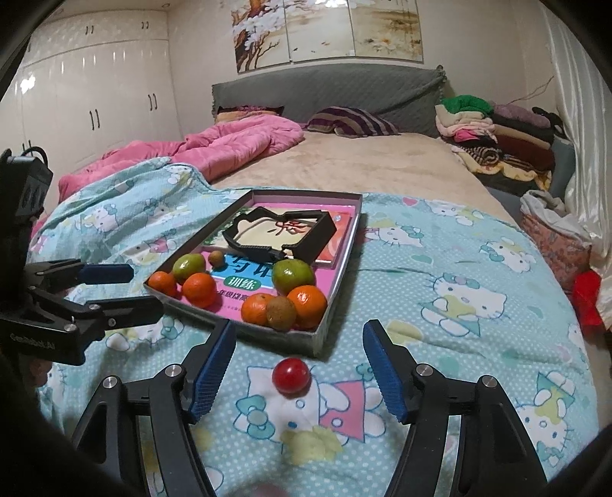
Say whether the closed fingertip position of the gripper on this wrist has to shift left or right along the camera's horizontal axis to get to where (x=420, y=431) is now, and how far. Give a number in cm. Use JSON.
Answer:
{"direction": "right", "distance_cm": 3.2}

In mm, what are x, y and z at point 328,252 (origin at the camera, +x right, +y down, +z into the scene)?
(33, -11, 297)

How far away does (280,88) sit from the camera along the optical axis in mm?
1681

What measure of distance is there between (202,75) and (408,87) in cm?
216.7

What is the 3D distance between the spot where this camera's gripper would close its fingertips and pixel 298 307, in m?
0.068

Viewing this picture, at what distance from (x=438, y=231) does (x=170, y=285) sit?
39.4 centimetres

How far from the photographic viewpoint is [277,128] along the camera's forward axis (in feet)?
3.910

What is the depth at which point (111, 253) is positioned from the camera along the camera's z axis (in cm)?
36.3

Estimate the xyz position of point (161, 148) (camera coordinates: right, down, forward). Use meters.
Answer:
(-0.689, -0.558, 0.916)

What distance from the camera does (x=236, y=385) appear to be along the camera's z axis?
0.564ft

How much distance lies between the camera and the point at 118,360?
18.1 centimetres

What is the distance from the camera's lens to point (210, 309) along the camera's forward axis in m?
0.246

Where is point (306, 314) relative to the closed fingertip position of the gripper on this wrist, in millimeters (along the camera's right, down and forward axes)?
(3, 8, 65)

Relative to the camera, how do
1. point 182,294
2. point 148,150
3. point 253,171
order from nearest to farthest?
point 182,294
point 253,171
point 148,150

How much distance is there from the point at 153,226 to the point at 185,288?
29.9 centimetres

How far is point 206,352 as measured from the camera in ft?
0.282

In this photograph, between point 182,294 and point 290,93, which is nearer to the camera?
point 182,294

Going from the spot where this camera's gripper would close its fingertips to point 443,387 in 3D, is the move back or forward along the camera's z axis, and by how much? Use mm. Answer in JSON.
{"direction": "back", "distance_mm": 68}

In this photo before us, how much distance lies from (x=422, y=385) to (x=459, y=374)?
13.1 centimetres

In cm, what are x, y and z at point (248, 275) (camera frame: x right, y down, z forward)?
(-6.7, 1.8, 28.9)

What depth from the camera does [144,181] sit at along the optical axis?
491 millimetres

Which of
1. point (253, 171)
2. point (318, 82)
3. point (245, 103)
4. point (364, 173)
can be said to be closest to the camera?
point (364, 173)

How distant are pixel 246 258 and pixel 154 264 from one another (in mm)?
153

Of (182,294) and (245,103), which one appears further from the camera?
(245,103)

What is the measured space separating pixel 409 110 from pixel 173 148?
5.521 feet

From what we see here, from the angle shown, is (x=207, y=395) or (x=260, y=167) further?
(x=260, y=167)

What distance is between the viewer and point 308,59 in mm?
1577
